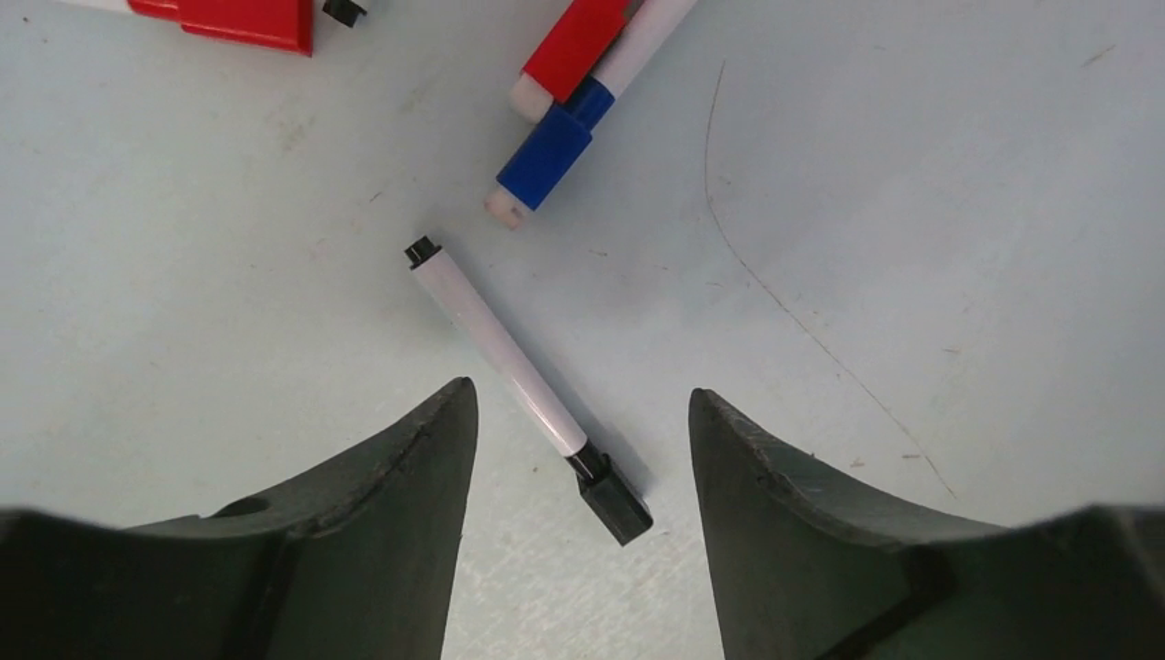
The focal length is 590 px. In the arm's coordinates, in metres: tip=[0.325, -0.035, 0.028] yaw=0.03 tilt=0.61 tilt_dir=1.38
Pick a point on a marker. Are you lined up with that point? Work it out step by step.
Marker: pixel (613, 501)
Where the gripper would land, going straight down: (568, 374)
Error right in the picture ≈ 0.011 m
Error up in the picture ≈ -0.035 m
Picture right, in the arm's axes = (cos(yaw), sin(yaw)) = (cos(0.03), sin(0.03)) = (1.000, 0.030)
Picture up, in the arm's axes = (-sin(yaw), cos(yaw)) = (-0.030, 1.000)
Move = error right * picture right + error up * picture up = 0.011 * (1.000, 0.030) + (-0.035) * (-0.030, 1.000) = (0.012, -0.035) m
Goal = tip + move = (0.325, -0.035) + (0.012, -0.035) = (0.337, -0.070) m
Length of the move = sqrt(0.012^2 + (-0.035)^2) = 0.037 m
Lined up (within 0.02 m)? 0.037 >= 0.02, so no
